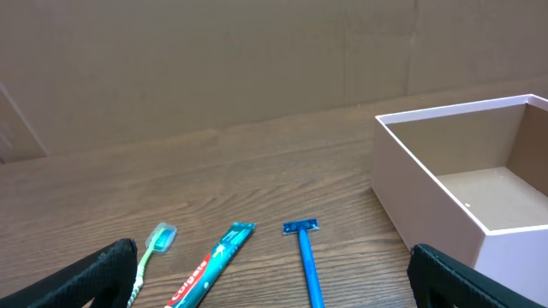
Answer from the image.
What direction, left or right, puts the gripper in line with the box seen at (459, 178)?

Right for the box seen at (459, 178).

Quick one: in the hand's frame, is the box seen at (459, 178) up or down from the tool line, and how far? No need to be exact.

The gripper should go 5 inches down.

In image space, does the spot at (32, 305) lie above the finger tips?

No.

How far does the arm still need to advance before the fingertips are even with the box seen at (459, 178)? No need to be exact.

I'd say 10 inches.

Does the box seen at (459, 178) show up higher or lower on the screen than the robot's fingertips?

The box seen at (459, 178) is higher in the shot.

